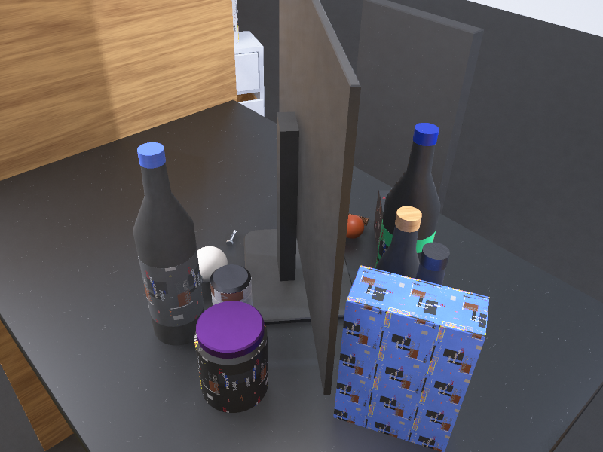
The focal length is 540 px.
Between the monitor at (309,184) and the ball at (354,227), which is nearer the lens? The monitor.
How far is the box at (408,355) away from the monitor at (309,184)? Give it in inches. About 8.9 in.
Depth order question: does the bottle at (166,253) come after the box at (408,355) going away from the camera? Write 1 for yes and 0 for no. 1
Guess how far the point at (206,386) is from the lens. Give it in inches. About 26.6 in.
